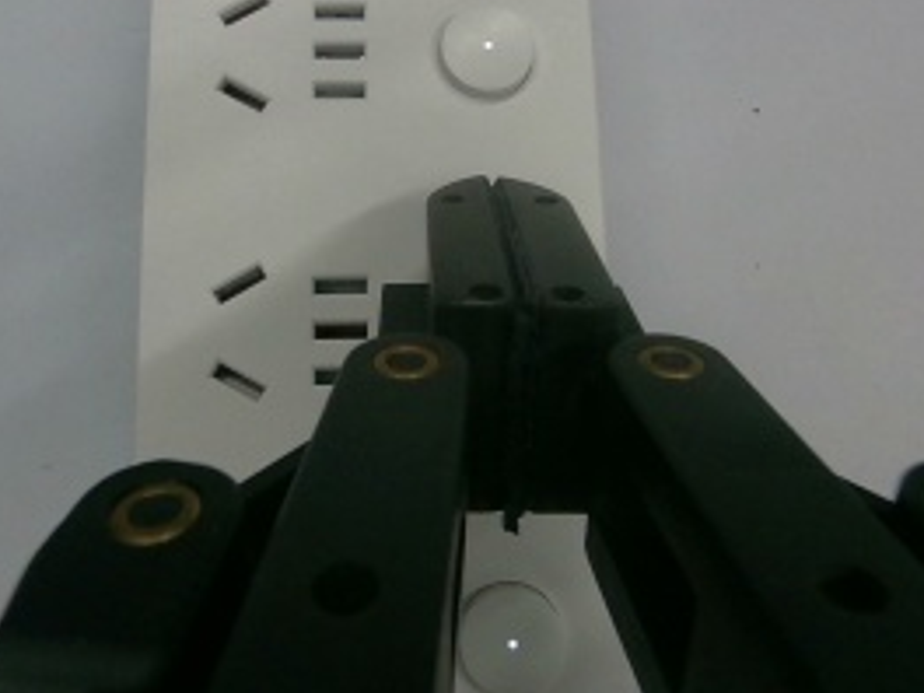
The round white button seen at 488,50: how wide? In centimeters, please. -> 1.4 cm.
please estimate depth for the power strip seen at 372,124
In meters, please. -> 0.113 m.
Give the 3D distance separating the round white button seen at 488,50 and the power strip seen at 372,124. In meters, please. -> 0.021 m.
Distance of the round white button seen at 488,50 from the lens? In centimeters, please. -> 11.4 cm.
